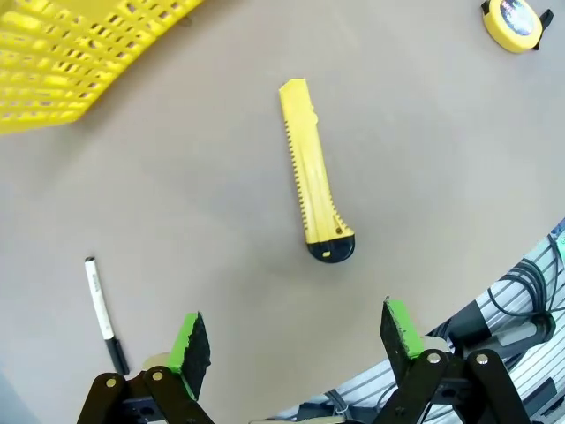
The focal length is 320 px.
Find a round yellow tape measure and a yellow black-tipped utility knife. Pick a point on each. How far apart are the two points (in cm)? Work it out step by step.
Round yellow tape measure: at (515, 22), depth ≈ 18.6 cm
Yellow black-tipped utility knife: at (312, 171), depth ≈ 23.5 cm
Gap in the image plane ≈ 22.7 cm
Depth gap = 23.5 − 18.6 = 4.9 cm
Distance = √(gap in the image plane² + depth gap²) = √(22.7² + 4.9²) = 23.2 cm
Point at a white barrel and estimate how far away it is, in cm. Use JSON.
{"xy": [104, 310], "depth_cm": 28.5}
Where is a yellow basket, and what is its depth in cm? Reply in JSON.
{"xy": [71, 63], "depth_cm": 16.9}
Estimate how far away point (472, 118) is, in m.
0.227
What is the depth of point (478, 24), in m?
0.210
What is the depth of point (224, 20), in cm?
23.3
